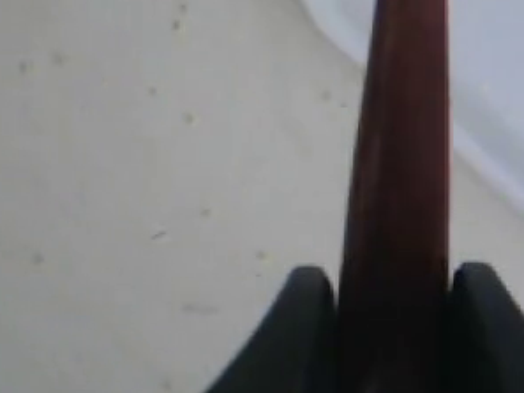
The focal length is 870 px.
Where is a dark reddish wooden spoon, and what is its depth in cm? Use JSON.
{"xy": [394, 254], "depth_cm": 10.4}
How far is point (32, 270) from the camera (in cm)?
23.3
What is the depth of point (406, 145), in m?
0.11
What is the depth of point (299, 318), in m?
0.10
